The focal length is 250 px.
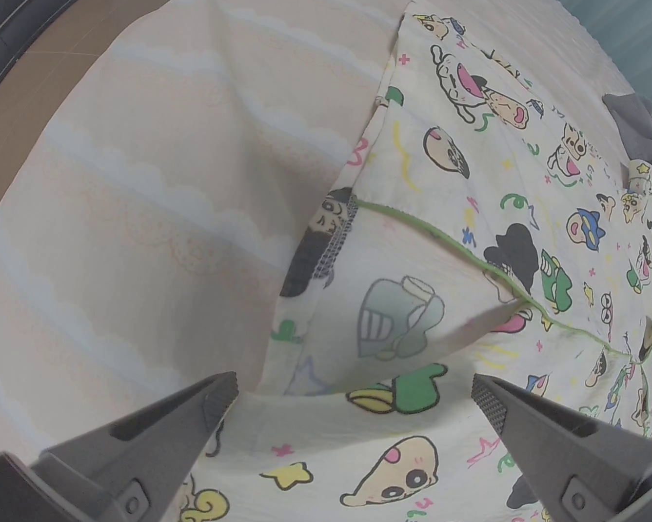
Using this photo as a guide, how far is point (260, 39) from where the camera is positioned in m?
0.135

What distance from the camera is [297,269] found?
104 millimetres

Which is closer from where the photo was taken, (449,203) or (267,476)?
(267,476)

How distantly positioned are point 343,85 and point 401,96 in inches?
1.51

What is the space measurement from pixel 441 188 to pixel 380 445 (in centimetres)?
12.7

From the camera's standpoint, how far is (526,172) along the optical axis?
0.149m

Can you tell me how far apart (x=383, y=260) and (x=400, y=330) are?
0.033m

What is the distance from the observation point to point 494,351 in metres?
0.103

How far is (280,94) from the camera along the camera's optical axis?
129 mm

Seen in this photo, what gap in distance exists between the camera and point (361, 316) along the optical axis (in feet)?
0.350

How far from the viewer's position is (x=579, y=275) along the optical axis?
0.475 feet

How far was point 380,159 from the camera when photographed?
4.80 inches

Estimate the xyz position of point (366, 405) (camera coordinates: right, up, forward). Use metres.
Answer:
(0.015, -0.059, 0.094)

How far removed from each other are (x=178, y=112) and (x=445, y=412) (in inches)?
8.00

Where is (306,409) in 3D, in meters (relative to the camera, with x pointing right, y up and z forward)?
(-0.009, -0.059, 0.093)

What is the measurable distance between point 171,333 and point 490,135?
220mm

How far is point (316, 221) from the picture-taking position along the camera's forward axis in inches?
4.23

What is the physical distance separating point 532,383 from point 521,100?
0.237 metres

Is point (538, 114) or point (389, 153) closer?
point (389, 153)

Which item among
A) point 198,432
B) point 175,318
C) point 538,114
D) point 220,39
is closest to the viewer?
point 198,432

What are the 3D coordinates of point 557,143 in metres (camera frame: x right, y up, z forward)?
(0.216, 0.112, 0.164)

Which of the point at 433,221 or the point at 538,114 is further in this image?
the point at 538,114

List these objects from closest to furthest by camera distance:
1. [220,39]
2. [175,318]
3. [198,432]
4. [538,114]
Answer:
[198,432] < [175,318] < [220,39] < [538,114]
